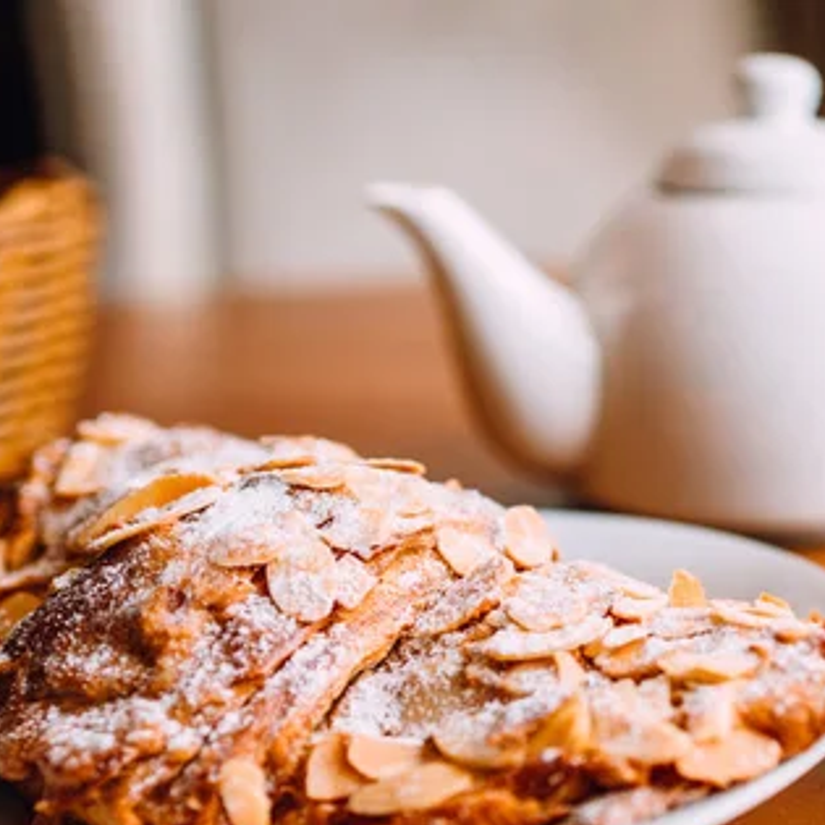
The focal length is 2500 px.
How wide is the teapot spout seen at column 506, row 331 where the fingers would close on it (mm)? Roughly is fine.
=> 34
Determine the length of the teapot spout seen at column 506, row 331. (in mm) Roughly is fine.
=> 88
